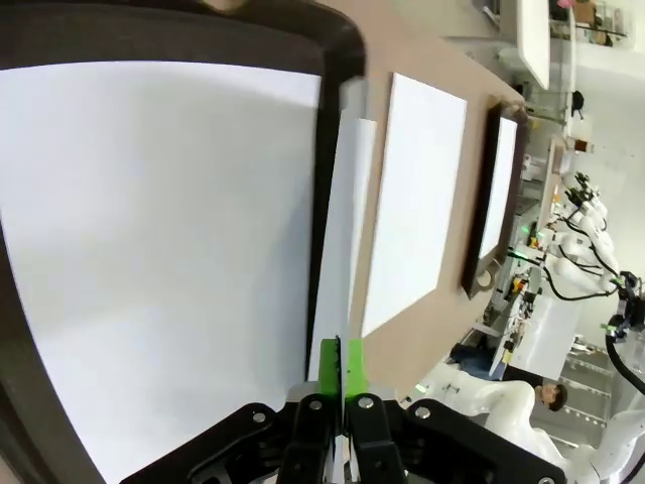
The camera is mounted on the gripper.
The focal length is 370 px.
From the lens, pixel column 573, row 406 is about 377 cm away.
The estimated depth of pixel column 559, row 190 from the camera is 233 cm.
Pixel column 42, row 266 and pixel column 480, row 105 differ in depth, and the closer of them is pixel column 42, row 266.
